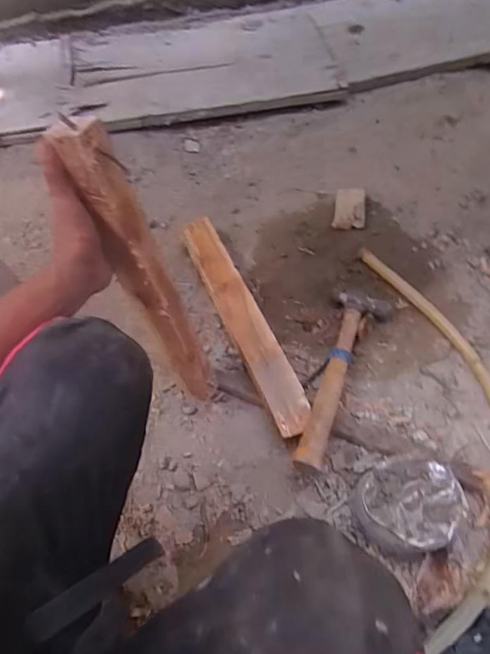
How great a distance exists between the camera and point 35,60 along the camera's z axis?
3.423ft

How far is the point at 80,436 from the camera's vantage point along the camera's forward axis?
0.344m

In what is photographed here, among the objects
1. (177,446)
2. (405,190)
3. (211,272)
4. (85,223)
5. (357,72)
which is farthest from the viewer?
(357,72)

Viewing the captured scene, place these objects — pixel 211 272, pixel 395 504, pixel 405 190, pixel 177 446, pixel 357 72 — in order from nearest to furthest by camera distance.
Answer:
pixel 395 504
pixel 177 446
pixel 211 272
pixel 405 190
pixel 357 72

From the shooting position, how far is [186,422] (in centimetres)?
70.6

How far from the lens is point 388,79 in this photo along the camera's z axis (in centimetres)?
104.9

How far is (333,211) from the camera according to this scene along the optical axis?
87.6cm

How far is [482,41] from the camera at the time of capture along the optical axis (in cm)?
111.7

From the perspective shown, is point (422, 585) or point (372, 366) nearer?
point (422, 585)

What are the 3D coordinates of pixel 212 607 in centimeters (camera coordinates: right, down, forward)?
(-1.9, 16.6, 26.7)

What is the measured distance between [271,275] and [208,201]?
23.4 cm

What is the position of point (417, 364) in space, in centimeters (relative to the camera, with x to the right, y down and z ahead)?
(28.0, 6.0, 73.3)

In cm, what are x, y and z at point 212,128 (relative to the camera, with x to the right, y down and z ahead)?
(-7.3, -44.5, 100.6)

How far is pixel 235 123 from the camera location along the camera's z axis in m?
1.022

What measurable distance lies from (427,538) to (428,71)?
1021 mm

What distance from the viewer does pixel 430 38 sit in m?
1.062

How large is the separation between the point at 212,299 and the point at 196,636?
1.832 feet

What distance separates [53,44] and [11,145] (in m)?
0.285

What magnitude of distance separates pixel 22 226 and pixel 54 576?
2.417 ft

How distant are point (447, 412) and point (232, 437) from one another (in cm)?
33.2

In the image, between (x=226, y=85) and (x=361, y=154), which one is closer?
(x=361, y=154)

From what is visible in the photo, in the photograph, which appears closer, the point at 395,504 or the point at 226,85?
the point at 395,504

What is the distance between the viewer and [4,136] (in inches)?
36.93
